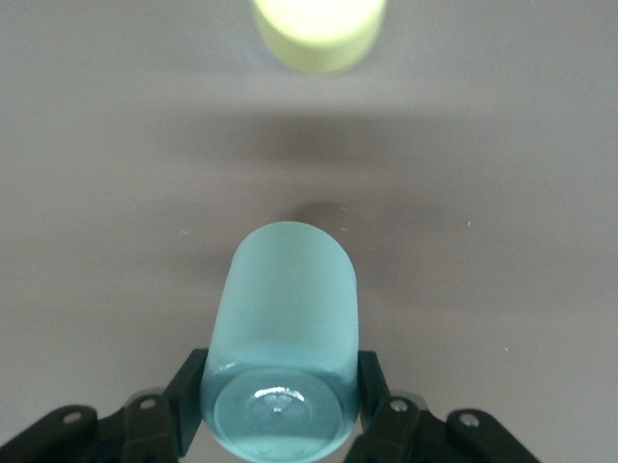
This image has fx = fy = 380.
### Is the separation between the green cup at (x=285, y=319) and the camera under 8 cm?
No

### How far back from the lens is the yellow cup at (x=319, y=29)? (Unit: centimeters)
Roughly 15.2 cm

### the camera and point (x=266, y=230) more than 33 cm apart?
No

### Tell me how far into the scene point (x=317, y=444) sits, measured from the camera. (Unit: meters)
Roughly 0.133 m

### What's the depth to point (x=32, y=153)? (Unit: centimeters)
Roughly 25.3 cm

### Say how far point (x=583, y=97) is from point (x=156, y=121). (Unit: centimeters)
Roughly 27.4 cm

